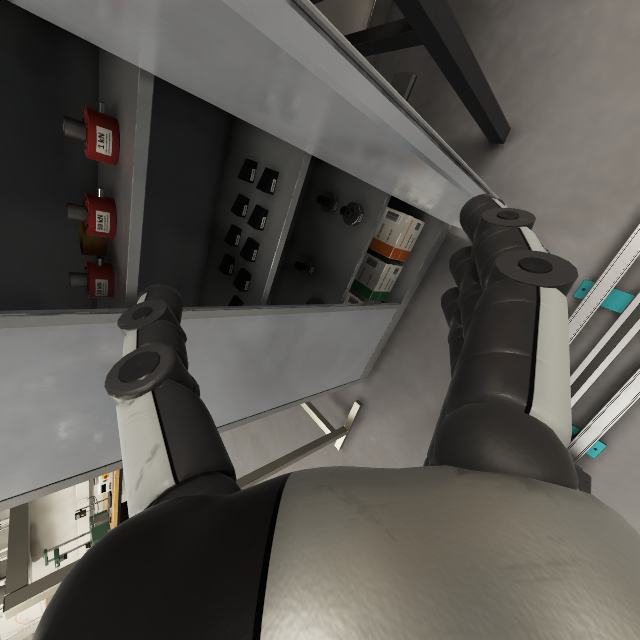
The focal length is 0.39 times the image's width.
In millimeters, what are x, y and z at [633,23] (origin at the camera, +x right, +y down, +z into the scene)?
(896, -848, 780)

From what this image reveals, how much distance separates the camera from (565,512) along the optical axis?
2.9cm

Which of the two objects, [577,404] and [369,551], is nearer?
[369,551]

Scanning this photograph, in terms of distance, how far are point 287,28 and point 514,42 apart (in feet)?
4.613

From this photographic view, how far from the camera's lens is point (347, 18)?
1214 mm

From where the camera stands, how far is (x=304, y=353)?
3.257ft

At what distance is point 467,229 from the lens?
0.108 m

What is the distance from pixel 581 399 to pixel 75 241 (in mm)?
1628

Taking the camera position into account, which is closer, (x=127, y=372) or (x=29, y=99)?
(x=127, y=372)

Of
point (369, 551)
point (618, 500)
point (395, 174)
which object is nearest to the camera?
point (369, 551)

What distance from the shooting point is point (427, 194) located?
0.434 m

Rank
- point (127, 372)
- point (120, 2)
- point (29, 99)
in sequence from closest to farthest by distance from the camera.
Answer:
point (127, 372) → point (120, 2) → point (29, 99)

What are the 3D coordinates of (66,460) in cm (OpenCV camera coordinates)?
(-58.0, 32.2, 62.5)

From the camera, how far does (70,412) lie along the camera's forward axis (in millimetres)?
568

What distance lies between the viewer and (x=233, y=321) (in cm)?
70.4

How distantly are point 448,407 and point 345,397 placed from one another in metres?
1.649

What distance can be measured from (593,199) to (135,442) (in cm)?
126.6

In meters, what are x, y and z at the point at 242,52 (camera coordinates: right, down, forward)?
(-0.043, -0.147, 0.150)

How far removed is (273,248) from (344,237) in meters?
0.365

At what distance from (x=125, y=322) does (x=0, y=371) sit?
57.7cm

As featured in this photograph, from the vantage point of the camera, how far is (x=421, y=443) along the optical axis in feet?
4.286

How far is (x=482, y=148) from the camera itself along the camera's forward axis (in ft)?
3.481
